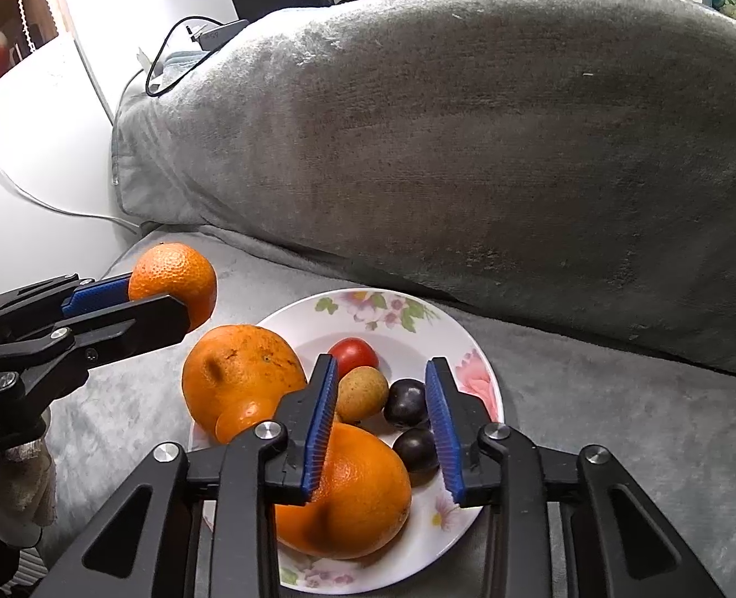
Point column 637, row 76 appears at a camera distance of 0.075 meters.
Point column 153, row 305 sits 0.100 meters from the camera.
The depth of point column 592, row 249 is 0.142 meters.
In this photo, of point column 254, row 201 and point column 627, row 114, the more distant one is point column 254, row 201.
Of point column 653, row 169 and point column 552, row 432, the one nearer the lens is point column 653, row 169.
